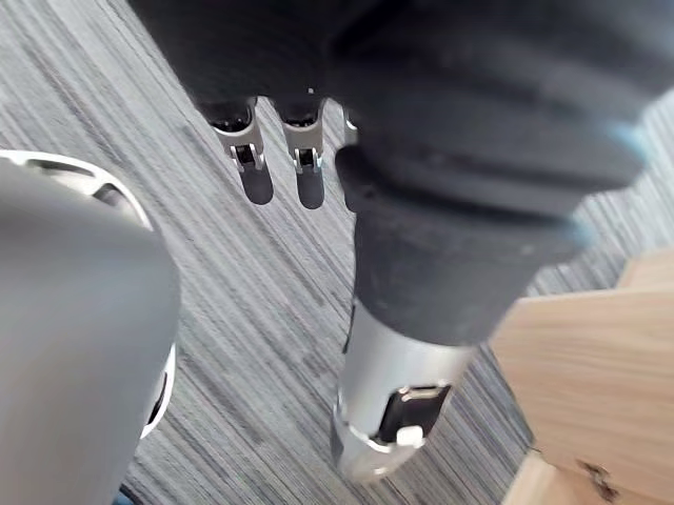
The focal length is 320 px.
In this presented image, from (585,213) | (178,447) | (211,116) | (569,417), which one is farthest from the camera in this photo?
(585,213)

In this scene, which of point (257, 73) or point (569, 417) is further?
point (569, 417)

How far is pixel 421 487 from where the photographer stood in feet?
2.211

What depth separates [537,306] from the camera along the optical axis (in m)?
0.622

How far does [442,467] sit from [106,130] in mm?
925

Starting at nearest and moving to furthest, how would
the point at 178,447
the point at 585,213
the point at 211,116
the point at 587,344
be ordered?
the point at 211,116
the point at 178,447
the point at 587,344
the point at 585,213

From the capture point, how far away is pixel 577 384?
0.629 metres

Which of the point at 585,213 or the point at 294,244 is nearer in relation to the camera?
the point at 294,244

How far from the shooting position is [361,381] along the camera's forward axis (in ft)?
0.263

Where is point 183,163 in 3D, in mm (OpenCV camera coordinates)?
(-294, -176, 577)

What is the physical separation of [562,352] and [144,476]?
29.65 inches

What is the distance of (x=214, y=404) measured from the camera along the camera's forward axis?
53.5 cm

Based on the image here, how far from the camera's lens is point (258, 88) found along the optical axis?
0.211ft

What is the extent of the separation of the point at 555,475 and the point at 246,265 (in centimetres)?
86.3

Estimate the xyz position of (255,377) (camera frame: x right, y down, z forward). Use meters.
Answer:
(-0.163, 0.207, 0.570)

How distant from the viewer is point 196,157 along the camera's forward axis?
58.8cm

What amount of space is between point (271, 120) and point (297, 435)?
62.4cm

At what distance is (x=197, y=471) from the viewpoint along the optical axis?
0.509 m

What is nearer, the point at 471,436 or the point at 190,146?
the point at 190,146

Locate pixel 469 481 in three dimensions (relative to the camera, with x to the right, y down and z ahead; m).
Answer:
(0.279, 0.503, 0.730)

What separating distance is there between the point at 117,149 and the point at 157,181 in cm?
7.6

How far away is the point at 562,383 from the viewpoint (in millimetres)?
655

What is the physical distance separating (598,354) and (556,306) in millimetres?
104
